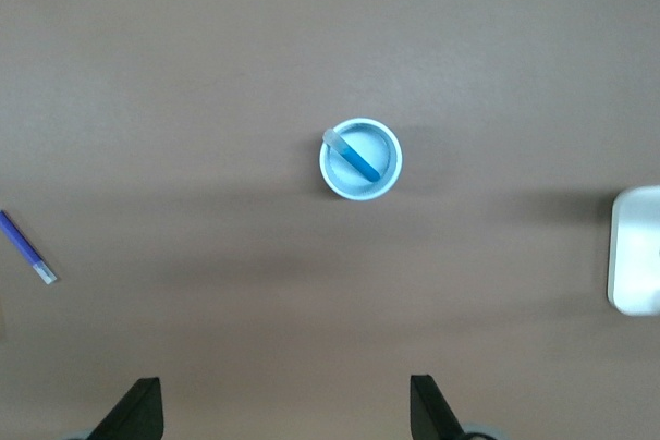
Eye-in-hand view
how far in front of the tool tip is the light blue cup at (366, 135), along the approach Looks like 37.3 centimetres.
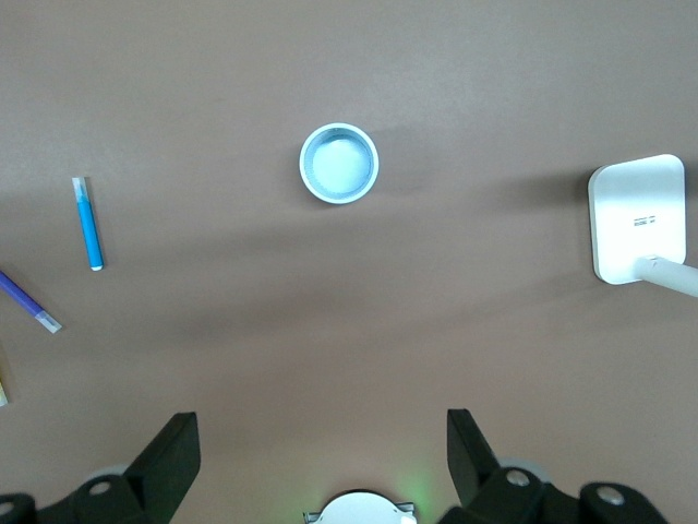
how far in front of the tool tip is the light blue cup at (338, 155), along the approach Looks like 40.6 centimetres.
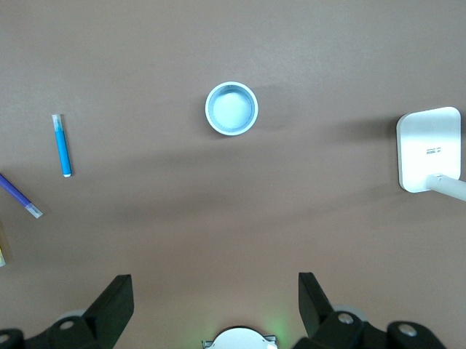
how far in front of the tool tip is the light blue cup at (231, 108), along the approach Looks like 40.8 centimetres.
